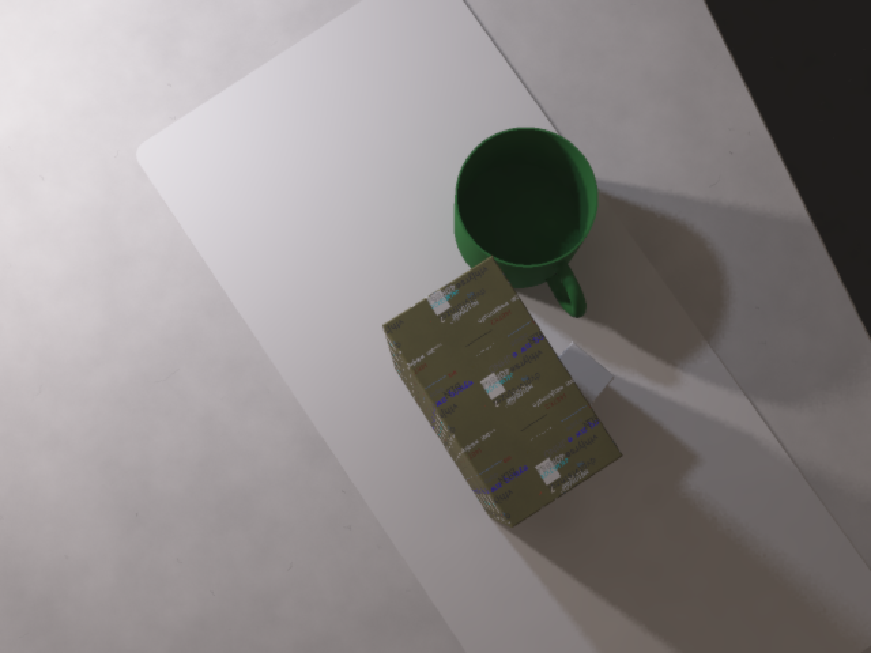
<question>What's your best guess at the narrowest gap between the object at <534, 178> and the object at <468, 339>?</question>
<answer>0.028 meters.</answer>
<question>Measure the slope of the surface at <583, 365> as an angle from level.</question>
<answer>0 degrees.</answer>
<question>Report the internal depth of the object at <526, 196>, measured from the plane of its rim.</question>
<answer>0.087 meters.</answer>
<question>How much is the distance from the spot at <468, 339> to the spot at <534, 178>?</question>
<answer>0.292 meters.</answer>
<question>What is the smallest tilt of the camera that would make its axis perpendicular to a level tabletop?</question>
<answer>7 degrees.</answer>
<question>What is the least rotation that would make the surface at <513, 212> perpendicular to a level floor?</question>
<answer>90 degrees.</answer>
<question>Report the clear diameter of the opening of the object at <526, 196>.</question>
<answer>0.093 meters.</answer>
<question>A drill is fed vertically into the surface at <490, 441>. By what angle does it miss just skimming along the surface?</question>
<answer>90 degrees.</answer>
